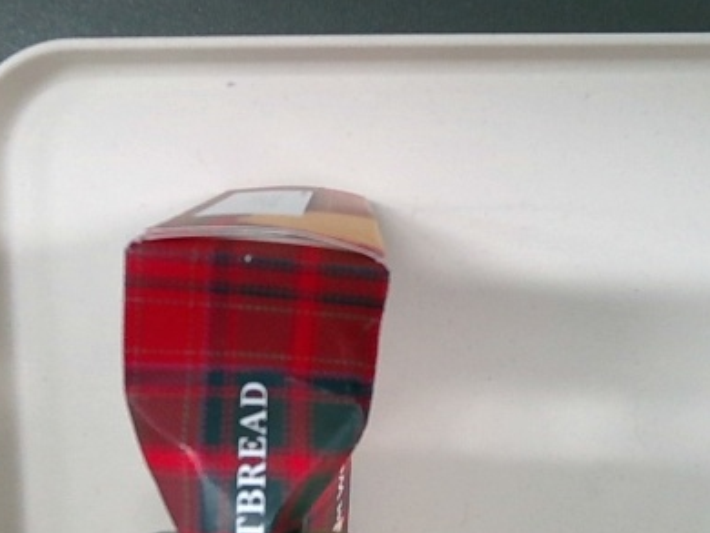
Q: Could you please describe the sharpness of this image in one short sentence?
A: The image is somewhat soft and slightly blurry, though the large white lettering is still readable.
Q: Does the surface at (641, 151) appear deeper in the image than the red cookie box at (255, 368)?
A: yes
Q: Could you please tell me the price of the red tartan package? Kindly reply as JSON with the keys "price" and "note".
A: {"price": null, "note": "Sorry, the price can't be told from this photo."}
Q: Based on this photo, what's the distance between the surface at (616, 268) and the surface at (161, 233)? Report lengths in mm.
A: about 154 mm
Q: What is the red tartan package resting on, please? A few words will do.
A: A cream-coloured tray
